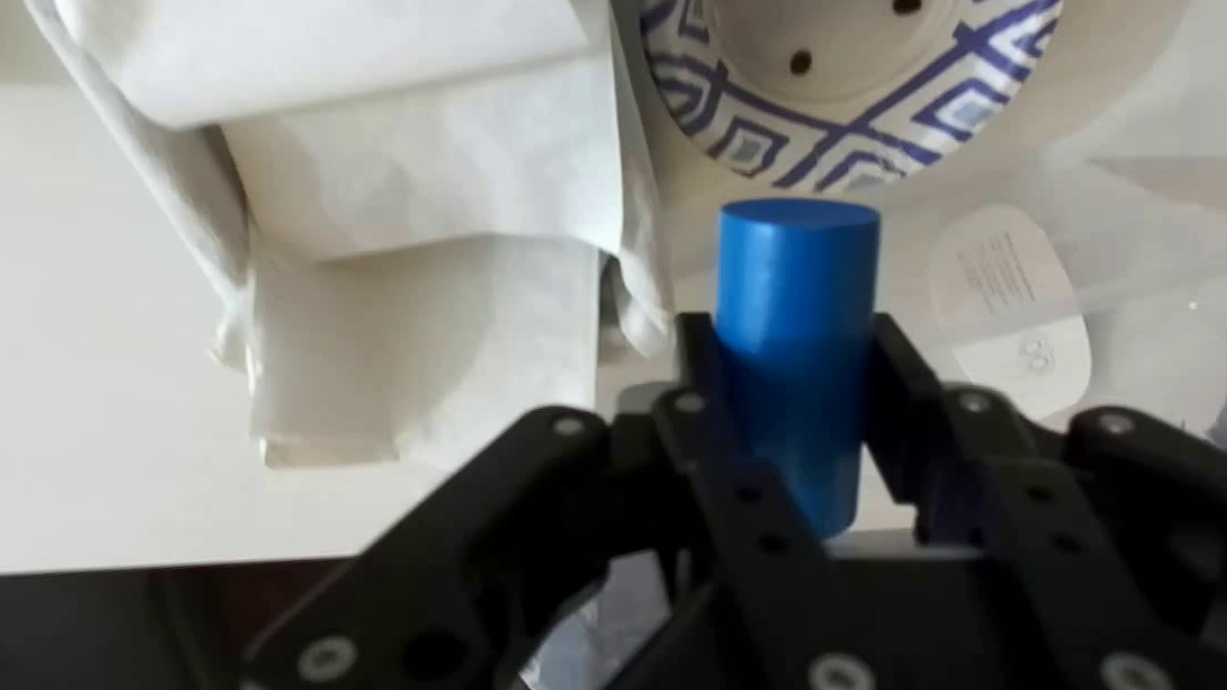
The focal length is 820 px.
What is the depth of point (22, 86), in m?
0.315
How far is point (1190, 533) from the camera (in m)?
0.108
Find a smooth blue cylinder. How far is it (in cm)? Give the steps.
Location: (796, 243)
Endpoints: (724, 362), (864, 370)
Apparent size = √((864 − 724)² + (370 − 362)²) = 140 px
True size ≈ 2.5 cm
Distance = focal length × true size ÷ apparent size = 820 × 2.5 ÷ 140 = 14.6 cm
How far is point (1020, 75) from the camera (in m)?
0.301
